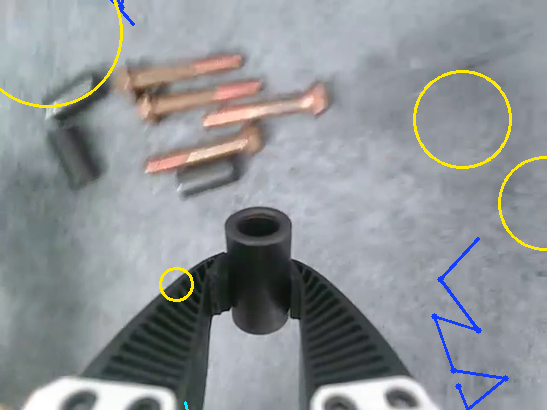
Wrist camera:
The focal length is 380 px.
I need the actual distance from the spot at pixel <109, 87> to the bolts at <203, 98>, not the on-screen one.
Approximately 63 mm.
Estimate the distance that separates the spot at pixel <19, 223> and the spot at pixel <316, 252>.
198 mm
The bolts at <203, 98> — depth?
About 230 mm.
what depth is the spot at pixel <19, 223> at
Depth: 257 mm.
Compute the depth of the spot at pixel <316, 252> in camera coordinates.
Depth: 250 mm.
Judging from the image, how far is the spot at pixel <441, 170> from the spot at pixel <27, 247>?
Looks like 274 mm.
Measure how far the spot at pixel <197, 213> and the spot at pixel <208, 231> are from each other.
About 14 mm apart.
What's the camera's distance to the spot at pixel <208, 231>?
About 252 mm from the camera.
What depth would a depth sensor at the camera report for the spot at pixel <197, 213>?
Roughly 250 mm.
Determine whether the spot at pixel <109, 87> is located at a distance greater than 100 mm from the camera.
Yes.
